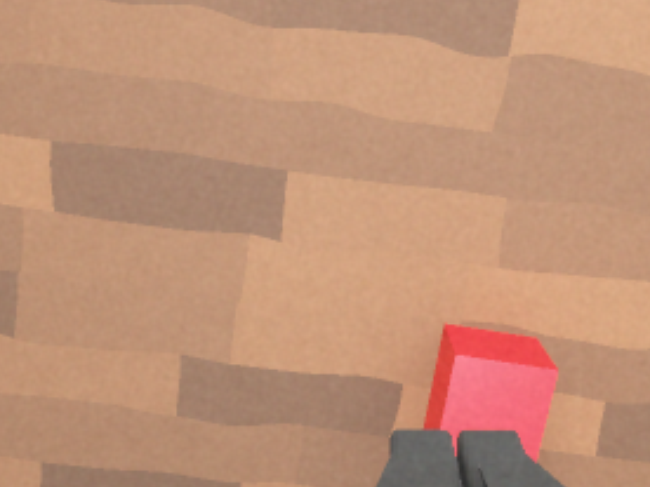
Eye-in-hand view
| TCP delta to point [389, 48] | 0.7 centimetres left, 6.5 centimetres up, 22.1 centimetres forward |
| tool tip to the block along axis | 18.6 centimetres |
| Euclidean distance to point [314, 325] from fingertips | 22.8 centimetres |
| the block horizontal offset from tool tip | 2.9 centimetres right |
